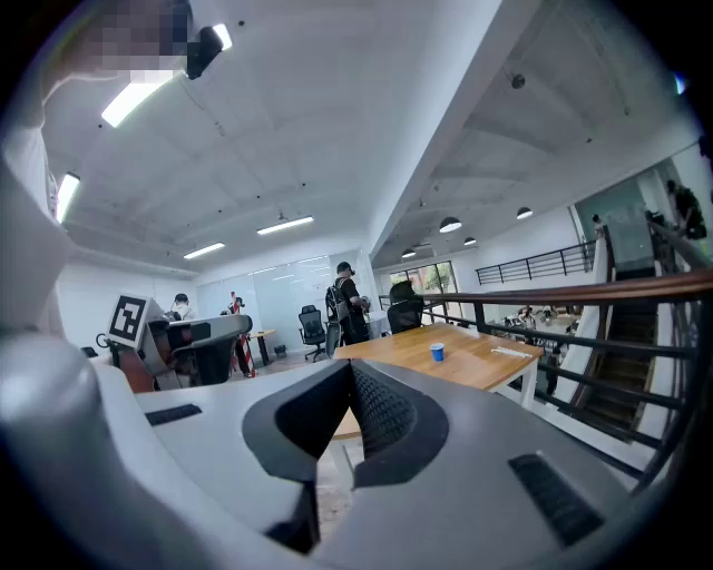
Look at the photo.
The spot at column 361, row 244 is at a depth of 4.4 m.
Looking at the spot at column 480, row 298 and the spot at column 231, row 298, the one further back is the spot at column 231, row 298.
The distance from the camera to the spot at column 445, row 331 is 1.2 m.
By my estimate, the spot at column 469, row 283 is 7.2 m from the camera.
Of the two, the spot at column 407, row 293 and the spot at column 263, row 333, the one nearest the camera is the spot at column 407, row 293.
Straight-line distance, the spot at column 231, row 298 to the spot at column 361, row 244: 4.0 m.
A straight line from the spot at column 480, row 298 to the spot at column 263, row 333 would be 4.0 m long.
